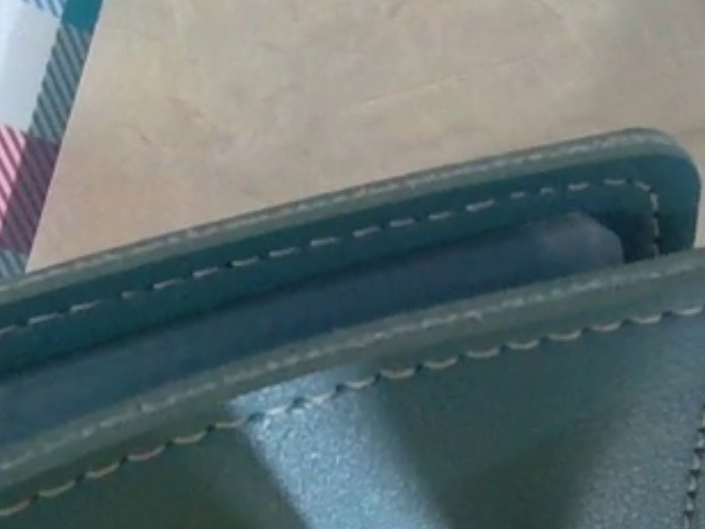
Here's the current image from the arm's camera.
Q: distance camera the point at (x=635, y=390)
I need it in millimeters. A rough figure will do. Digits only.
A: 67
Q: depth of the card holder @ (x=287, y=475)
I need it in millimeters. A rough figure will do. Digits only.
A: 67
Q: I'd like the distance from the camera to the point at (x=159, y=85). I need it in millimeters. A rough figure will do. Digits only.
A: 590
Q: I need the actual distance from the point at (x=275, y=349) to the card holder @ (x=287, y=475), not the on-screen one. I need it in millimeters. A rough figure will do. Digits only.
A: 11
